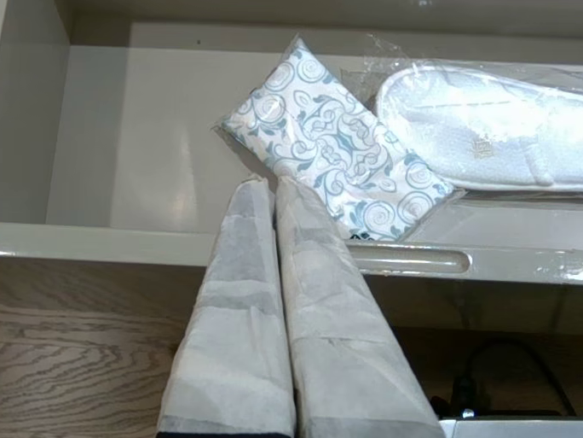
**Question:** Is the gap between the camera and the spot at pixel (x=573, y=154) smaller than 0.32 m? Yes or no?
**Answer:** No

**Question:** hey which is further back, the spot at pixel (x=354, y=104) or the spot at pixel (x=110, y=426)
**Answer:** The spot at pixel (x=110, y=426)

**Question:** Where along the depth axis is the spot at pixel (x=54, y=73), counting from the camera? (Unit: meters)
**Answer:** 0.510 m

